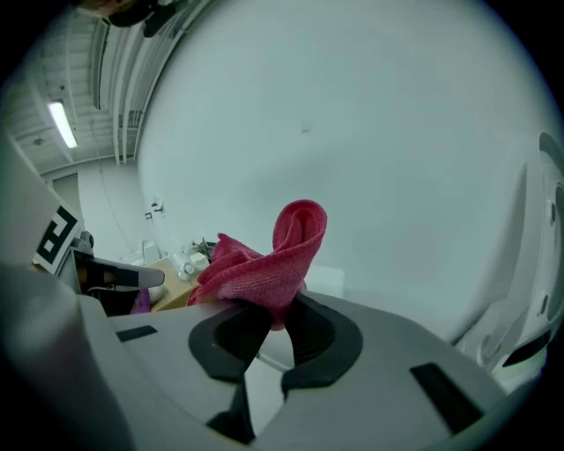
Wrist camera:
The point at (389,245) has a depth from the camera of 283 millimeters.
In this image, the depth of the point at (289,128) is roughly 336 millimeters.
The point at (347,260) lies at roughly 352 millimeters from the camera.
